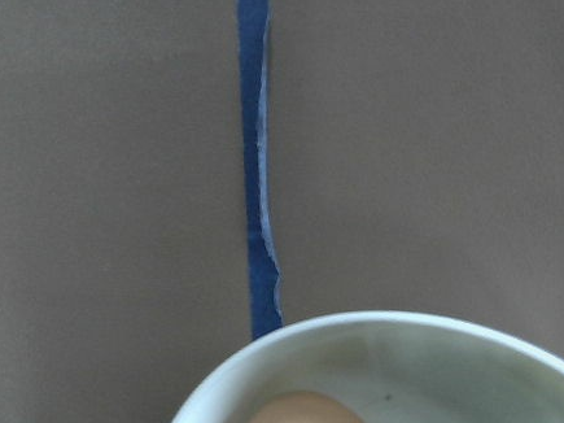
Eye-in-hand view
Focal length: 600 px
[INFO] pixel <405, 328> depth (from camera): 13.1 cm
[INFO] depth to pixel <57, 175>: 20.4 cm
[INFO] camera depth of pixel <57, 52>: 20.2 cm
